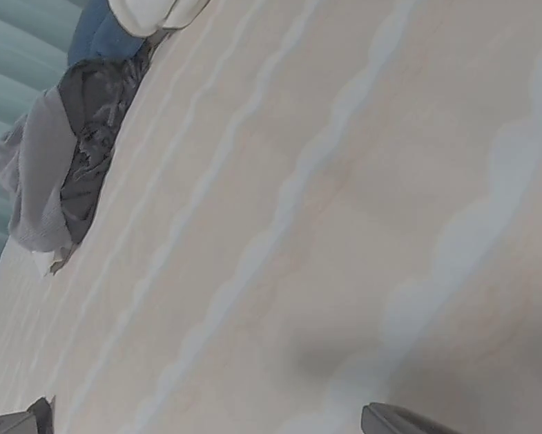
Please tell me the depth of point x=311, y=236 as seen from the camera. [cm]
Point x=311, y=236 sits about 14.7 cm away.
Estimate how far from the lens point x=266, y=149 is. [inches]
I'd estimate 7.5 in.
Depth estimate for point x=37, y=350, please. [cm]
Looks like 37.6 cm.
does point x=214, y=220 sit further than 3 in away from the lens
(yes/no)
yes
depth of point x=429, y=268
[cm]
Looks like 10.8 cm.
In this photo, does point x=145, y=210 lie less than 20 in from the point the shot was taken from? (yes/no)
yes
